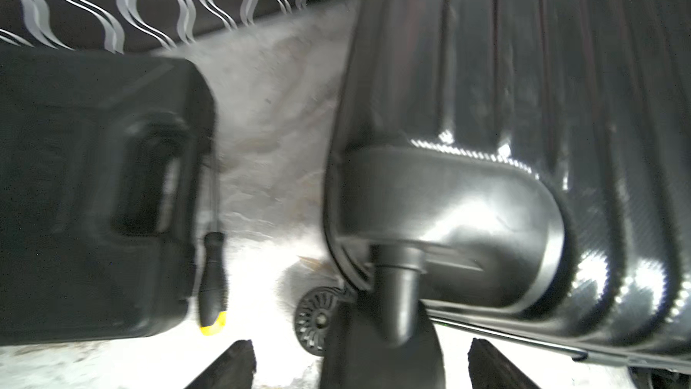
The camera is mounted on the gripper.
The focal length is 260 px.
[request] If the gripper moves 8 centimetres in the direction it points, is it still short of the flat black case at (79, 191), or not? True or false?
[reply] true
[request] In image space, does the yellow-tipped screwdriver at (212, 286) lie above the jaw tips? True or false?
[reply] true
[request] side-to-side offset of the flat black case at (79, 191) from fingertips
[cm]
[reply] 21.8 left
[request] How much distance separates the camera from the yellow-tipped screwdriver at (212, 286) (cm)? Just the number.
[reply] 23.7
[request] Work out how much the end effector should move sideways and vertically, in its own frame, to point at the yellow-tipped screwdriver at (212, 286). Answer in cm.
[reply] 14.1 left, then 7.6 down
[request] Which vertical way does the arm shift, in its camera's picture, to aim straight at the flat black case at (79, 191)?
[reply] up
